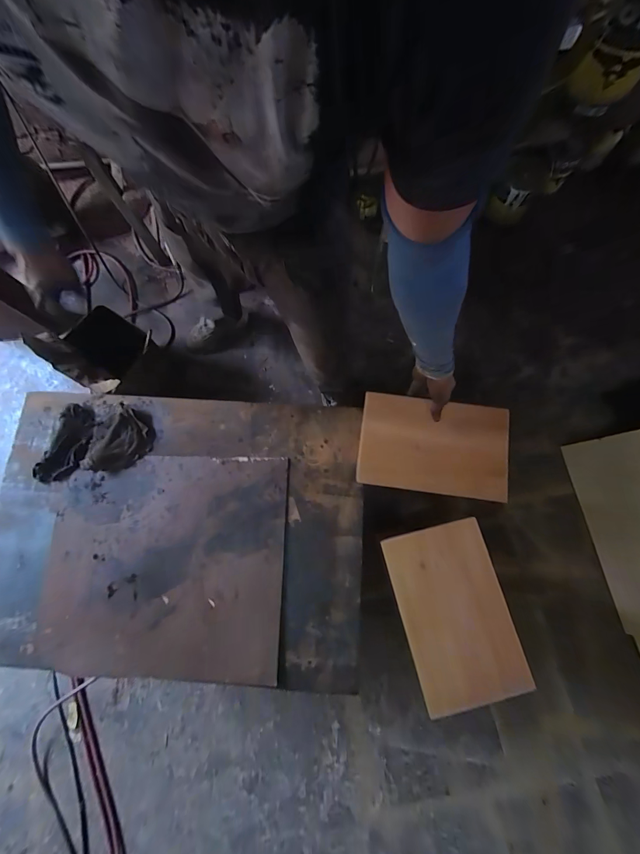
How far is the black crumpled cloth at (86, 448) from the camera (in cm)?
80.7
